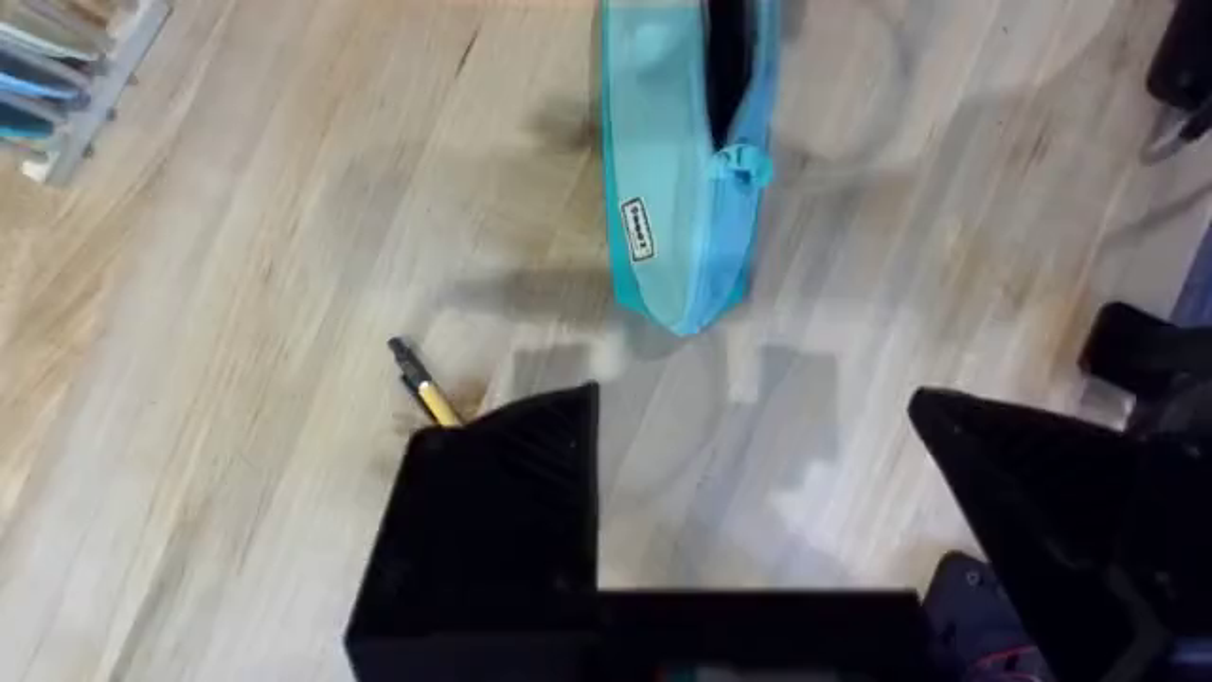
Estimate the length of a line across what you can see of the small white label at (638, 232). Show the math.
Real span ≈ 3.2 cm
Opposite edges: (631, 199), (644, 258)
Span in pixels = √((644 - 631)² + (258 - 199)²) = 60 px
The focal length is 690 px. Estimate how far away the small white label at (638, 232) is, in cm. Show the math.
Depth = focal length × real span / span in pixels = 690 × 3.2 / 60 = 36.8 cm
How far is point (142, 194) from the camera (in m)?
0.409
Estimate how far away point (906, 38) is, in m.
0.415
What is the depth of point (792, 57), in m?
0.414
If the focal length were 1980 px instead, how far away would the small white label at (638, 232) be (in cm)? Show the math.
Depth = focal length × real span / span in pixels = 1980 × 3.2 / 60 = 105.6 cm
